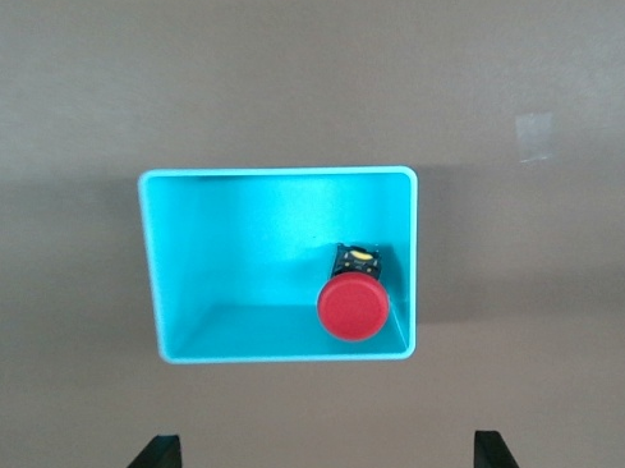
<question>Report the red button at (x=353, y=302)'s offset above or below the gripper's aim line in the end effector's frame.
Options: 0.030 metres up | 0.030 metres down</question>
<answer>0.030 metres up</answer>
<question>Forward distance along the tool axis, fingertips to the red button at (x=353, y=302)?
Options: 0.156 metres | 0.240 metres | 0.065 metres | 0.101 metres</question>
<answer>0.101 metres</answer>
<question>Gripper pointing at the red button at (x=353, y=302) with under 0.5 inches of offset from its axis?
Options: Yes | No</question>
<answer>No</answer>
